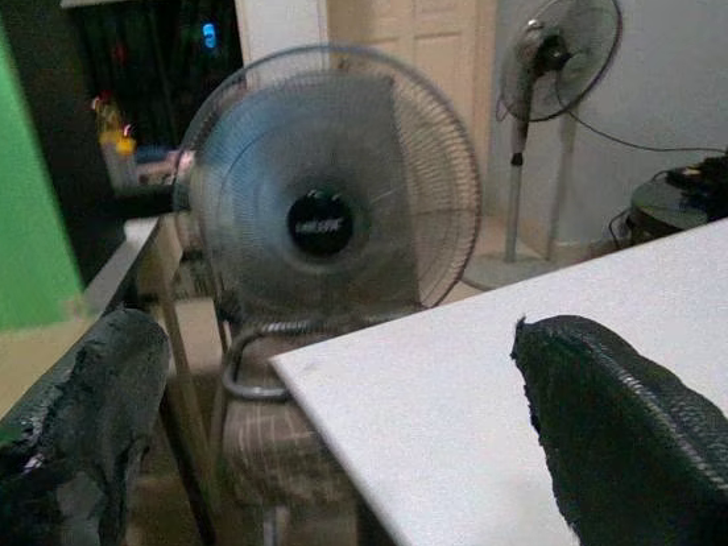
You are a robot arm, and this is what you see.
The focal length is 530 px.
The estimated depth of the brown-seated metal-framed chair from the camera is 756 mm.
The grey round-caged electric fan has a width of 389 mm.
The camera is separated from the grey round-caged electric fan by 713 mm.
